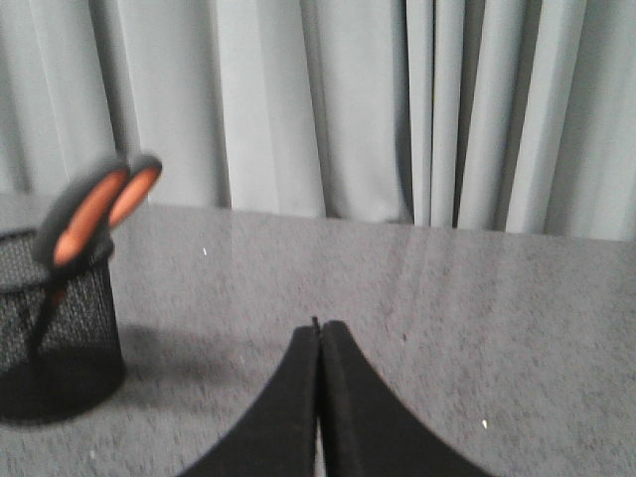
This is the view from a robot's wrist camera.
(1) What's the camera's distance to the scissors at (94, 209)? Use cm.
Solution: 23.3 cm
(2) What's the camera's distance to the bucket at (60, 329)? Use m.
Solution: 0.272 m
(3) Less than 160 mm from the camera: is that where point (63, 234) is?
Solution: no
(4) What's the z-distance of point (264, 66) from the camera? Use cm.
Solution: 57.7 cm
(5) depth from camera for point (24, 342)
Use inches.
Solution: 10.4 in
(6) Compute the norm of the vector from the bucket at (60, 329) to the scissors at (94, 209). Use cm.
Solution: 8.4 cm
